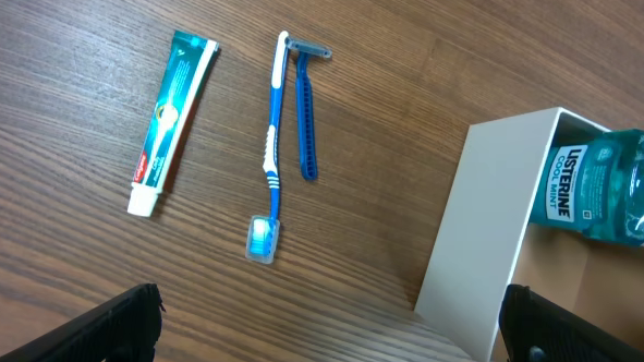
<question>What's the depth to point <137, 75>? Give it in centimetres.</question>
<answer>Estimated at 27.5 cm.</answer>
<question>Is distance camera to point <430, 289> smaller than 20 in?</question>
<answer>yes</answer>
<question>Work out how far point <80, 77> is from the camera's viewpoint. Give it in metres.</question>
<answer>Approximately 0.267 m.</answer>
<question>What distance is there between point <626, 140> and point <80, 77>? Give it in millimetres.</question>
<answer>approx 384 mm</answer>
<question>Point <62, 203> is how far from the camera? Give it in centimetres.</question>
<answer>It's 26.6 cm away.</answer>
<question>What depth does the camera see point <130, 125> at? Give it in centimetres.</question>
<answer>I'd estimate 27.4 cm.</answer>
